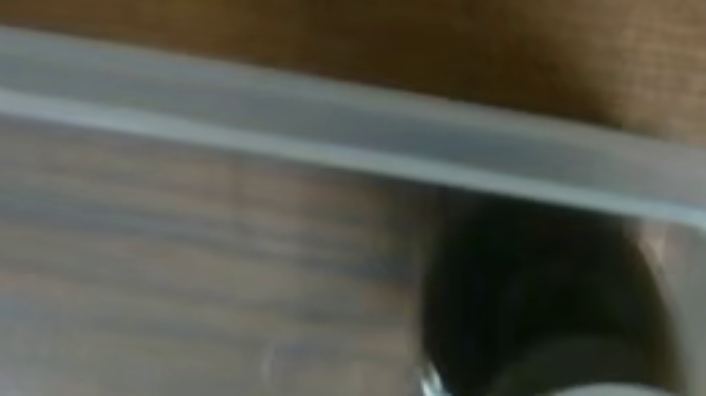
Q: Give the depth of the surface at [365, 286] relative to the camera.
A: 0.18 m
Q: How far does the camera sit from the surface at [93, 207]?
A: 0.19 m
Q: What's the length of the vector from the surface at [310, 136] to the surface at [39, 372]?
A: 0.08 m
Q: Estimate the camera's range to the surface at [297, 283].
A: 0.18 m
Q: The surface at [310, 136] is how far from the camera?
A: 0.18 m
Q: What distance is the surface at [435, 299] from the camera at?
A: 0.18 m
